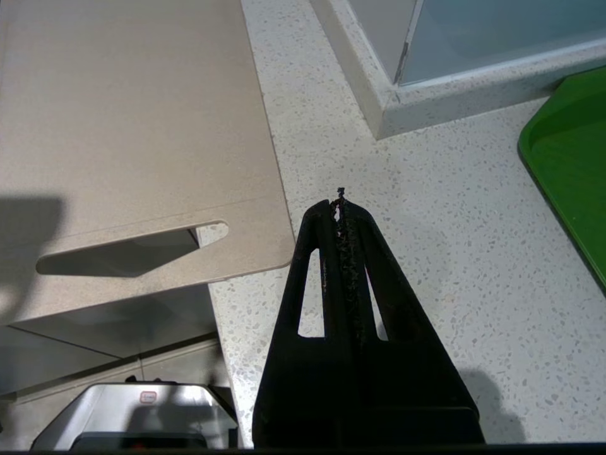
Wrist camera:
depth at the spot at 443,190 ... 33.3 centimeters
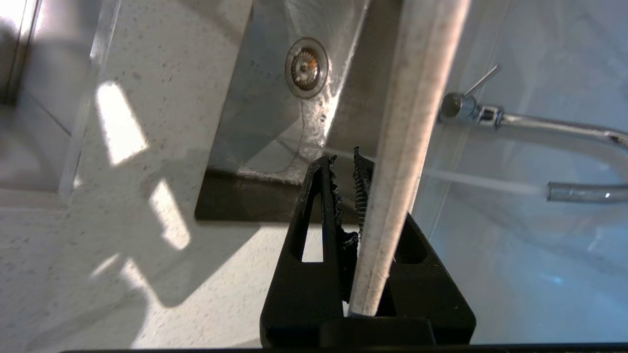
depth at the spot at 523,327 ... 54.6 centimeters
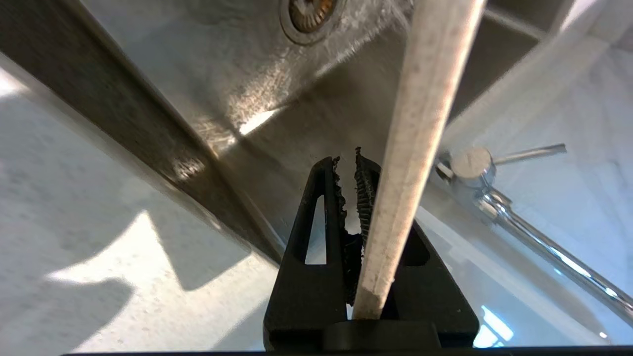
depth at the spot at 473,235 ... 45.9 centimeters
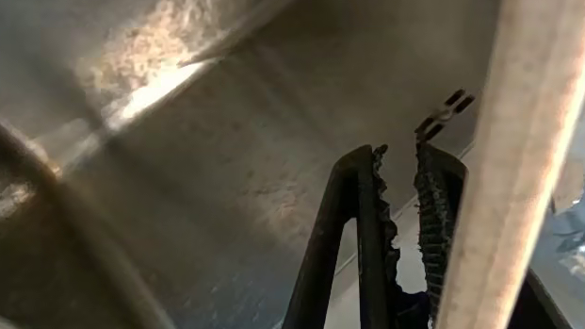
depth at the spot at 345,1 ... 48.3 centimeters
